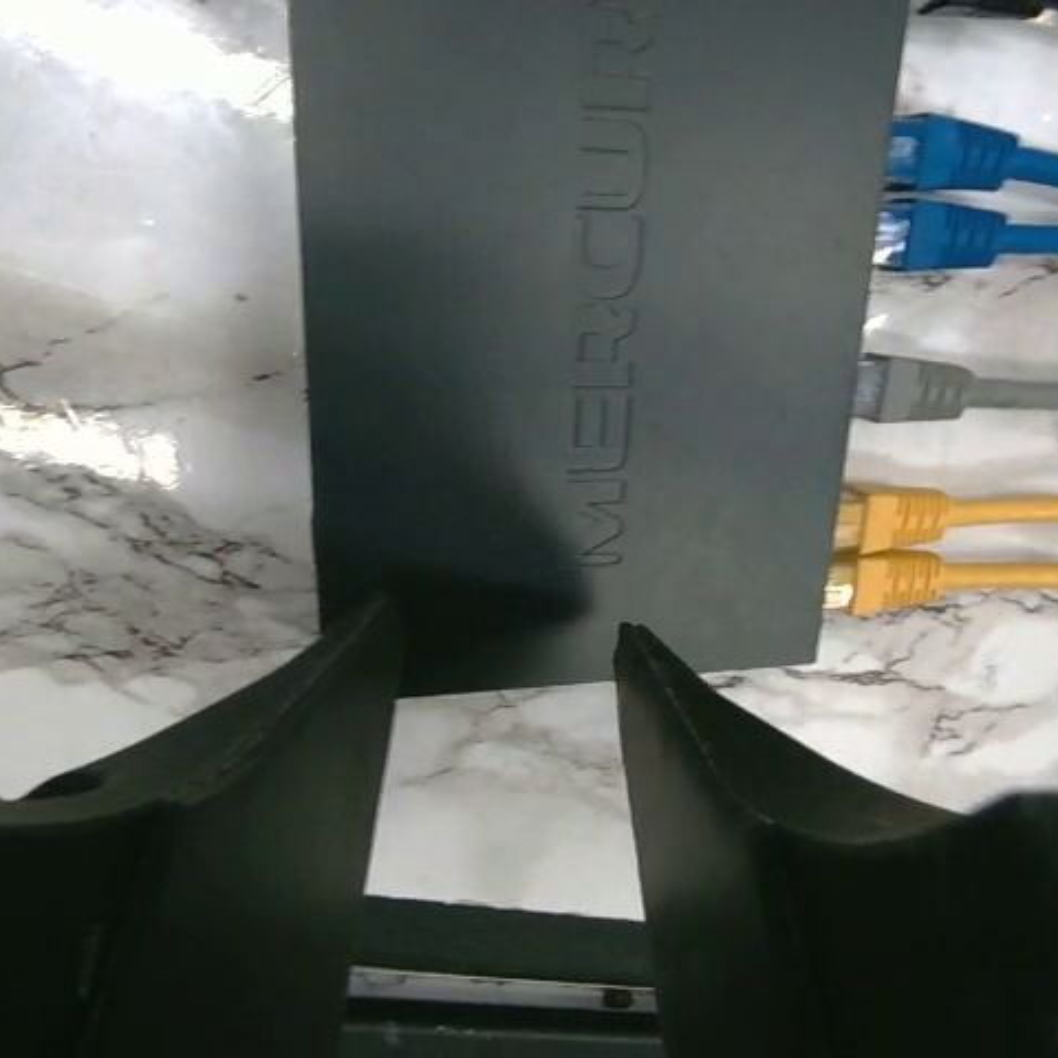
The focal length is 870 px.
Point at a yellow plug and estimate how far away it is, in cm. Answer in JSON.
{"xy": [878, 519], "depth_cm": 17.9}
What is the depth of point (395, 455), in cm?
14.3
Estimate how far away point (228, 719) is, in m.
0.10
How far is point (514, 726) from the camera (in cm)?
19.4
